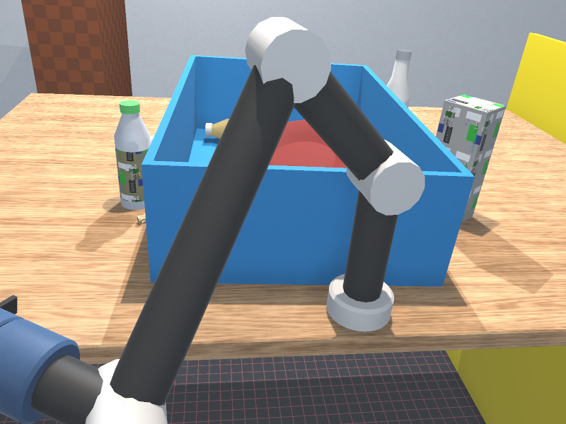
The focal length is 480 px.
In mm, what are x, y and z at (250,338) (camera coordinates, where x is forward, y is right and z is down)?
(562, -37, 147)

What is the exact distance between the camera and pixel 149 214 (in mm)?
587

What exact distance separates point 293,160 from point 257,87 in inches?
13.25

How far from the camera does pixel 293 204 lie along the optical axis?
23.42 inches

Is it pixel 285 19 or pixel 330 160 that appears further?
pixel 330 160

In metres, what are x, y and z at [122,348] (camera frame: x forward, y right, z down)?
(0.540, -0.179, 0.152)

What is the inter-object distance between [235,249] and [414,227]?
0.233 m

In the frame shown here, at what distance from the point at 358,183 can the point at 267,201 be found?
12.4 cm

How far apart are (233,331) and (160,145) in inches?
9.81

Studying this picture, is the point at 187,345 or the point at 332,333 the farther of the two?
the point at 332,333

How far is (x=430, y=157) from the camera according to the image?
70.2cm

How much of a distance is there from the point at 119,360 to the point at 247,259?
263mm

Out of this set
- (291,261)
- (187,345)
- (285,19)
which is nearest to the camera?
(187,345)

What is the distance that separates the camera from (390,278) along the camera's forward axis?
66.2 cm

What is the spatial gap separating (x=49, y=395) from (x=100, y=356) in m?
0.172

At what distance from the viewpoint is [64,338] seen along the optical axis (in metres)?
0.406

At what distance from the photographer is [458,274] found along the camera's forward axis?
0.705m

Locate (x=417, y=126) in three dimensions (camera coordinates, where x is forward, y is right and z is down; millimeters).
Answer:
(755, 211, -133)

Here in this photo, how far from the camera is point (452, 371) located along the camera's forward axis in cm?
180.6

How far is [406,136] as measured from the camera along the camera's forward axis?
31.69 inches

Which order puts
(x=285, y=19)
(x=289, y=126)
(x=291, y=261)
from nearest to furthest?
1. (x=285, y=19)
2. (x=291, y=261)
3. (x=289, y=126)

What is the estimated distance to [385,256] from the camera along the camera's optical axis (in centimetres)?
55.5
